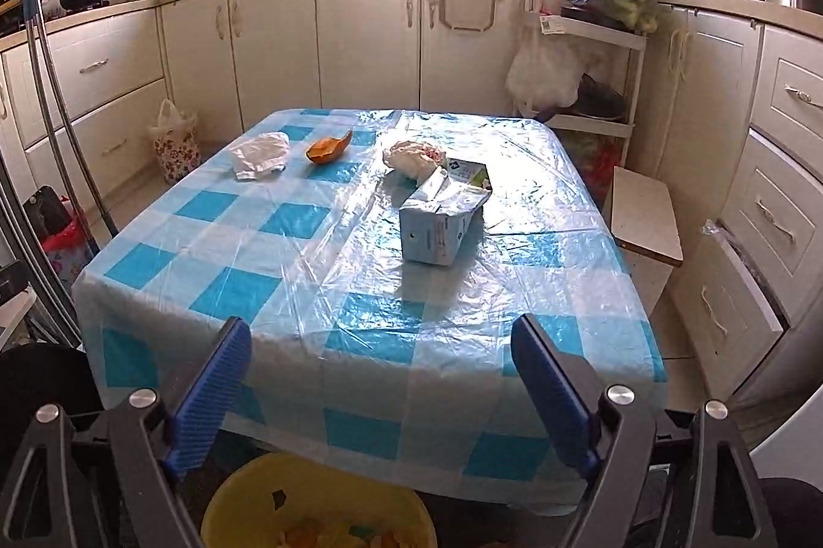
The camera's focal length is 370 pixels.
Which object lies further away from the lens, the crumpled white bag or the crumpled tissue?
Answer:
crumpled white bag
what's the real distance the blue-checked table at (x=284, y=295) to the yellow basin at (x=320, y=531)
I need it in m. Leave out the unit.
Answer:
0.390
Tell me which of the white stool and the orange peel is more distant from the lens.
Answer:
white stool
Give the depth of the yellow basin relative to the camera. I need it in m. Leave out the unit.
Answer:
0.378
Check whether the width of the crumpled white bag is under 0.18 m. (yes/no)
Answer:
yes
